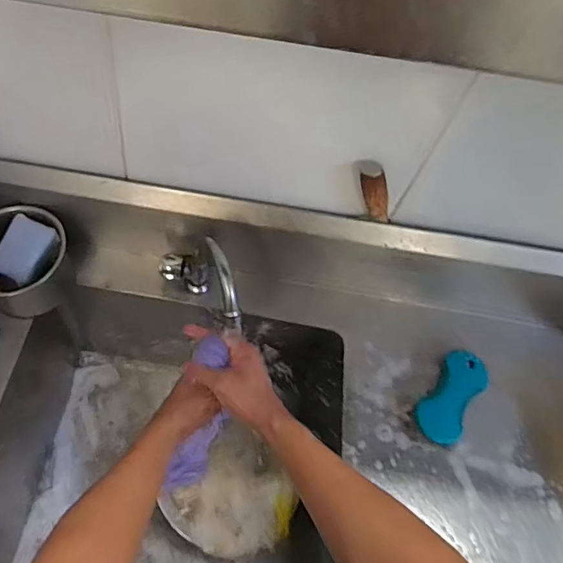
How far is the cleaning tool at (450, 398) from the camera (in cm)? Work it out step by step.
Edge pixels: (474, 353), (429, 440)
Physical span parallel to the image plane ≈ 14.9 cm
Apparent span = √((474 - 429)² + (440 - 353)²) = 98 px
Focal length ≈ 500 px
Depth = focal length × physical span / apparent span = 500 × 14.9 / 98 = 76.0 cm
